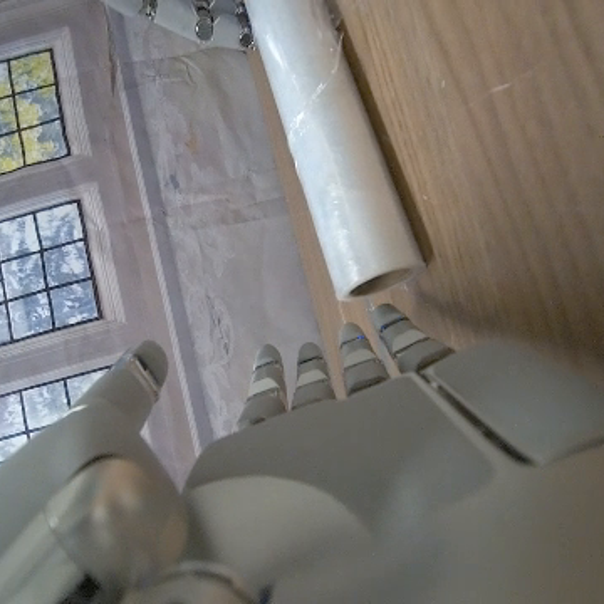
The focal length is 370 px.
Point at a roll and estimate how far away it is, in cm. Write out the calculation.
Pixel: (373, 257)
Endpoints: (293, 153), (369, 128)
Size in pixels = √((369 - 293)² + (153 - 128)²) = 80 px
Actual size ≈ 4.0 cm
Distance = focal length × actual size / size in pixels = 370 × 4.0 / 80 = 18.5 cm
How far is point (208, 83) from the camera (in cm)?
57.2
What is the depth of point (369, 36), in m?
0.182
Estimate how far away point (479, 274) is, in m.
0.146
